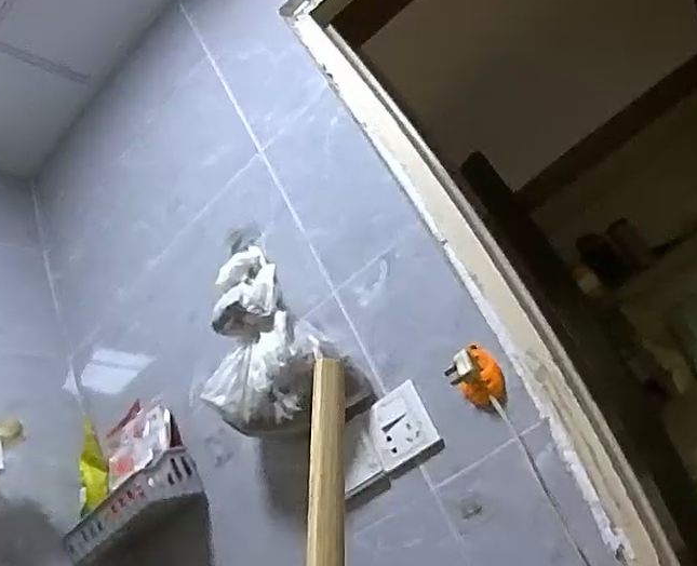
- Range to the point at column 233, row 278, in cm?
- 92.4 cm
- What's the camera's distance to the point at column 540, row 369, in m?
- 0.734 m
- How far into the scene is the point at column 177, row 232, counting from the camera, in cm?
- 113.1 cm
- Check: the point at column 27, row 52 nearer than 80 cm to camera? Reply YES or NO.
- NO
